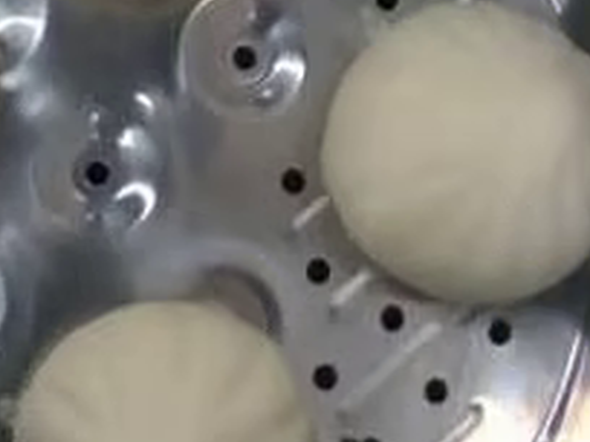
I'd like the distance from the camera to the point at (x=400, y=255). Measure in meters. 0.237 m.
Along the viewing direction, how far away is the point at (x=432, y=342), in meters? 0.268 m.
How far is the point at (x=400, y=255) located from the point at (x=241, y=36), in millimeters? 73 mm.
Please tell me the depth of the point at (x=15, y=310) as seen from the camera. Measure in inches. 9.2 in.
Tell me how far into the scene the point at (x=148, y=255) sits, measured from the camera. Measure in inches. 9.6 in.
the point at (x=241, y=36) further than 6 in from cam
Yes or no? Yes.
